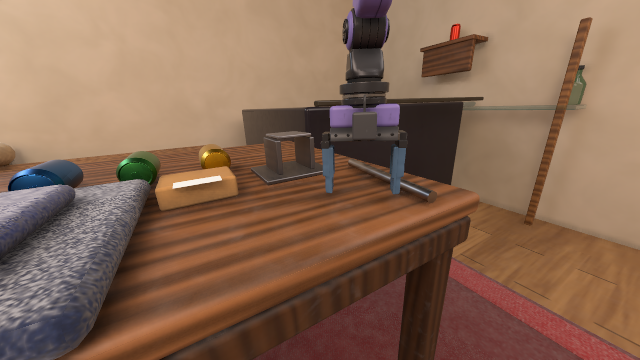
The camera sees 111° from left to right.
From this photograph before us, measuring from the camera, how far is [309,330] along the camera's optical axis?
34.83 inches

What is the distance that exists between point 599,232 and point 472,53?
144.5 cm

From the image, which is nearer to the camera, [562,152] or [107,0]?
[562,152]

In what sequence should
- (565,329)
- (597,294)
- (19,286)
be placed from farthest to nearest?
1. (597,294)
2. (565,329)
3. (19,286)

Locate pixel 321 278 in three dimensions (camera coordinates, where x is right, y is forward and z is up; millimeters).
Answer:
(2, 240, -106)

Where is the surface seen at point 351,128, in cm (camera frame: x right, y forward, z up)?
(4.5, 31.8, 7.3)

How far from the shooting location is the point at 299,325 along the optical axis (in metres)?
0.242

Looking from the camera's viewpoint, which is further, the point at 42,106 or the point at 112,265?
the point at 42,106

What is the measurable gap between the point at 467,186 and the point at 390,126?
2152mm

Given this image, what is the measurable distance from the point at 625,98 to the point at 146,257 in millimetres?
2188

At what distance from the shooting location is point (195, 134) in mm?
2304

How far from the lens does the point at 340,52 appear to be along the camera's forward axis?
2.884 meters

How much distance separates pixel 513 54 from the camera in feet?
5.276

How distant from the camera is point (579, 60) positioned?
1253 mm

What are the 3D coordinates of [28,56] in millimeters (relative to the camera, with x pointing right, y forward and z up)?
(-2141, 1647, 907)

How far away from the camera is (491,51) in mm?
1715

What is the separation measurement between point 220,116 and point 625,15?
9.628ft

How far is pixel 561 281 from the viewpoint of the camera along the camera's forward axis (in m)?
1.090

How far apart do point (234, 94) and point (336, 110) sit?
2421 millimetres

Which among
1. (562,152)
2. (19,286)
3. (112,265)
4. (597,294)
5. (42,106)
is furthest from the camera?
(42,106)

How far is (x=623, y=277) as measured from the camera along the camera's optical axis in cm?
110.1

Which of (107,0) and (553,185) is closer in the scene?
(553,185)

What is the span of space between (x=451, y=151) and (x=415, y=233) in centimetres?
174.9
